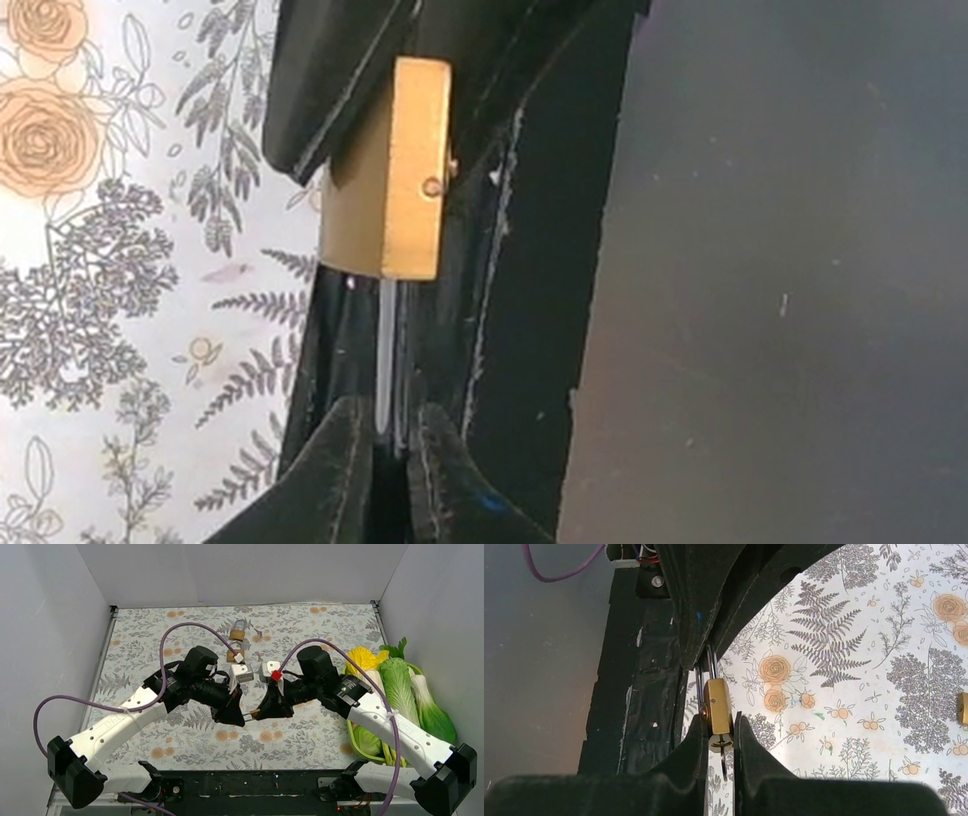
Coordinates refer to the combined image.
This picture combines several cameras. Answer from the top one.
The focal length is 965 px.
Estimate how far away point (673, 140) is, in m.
0.459
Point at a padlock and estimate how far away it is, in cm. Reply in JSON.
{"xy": [388, 175], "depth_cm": 11.3}
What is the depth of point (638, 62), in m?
0.451
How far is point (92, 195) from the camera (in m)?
0.331
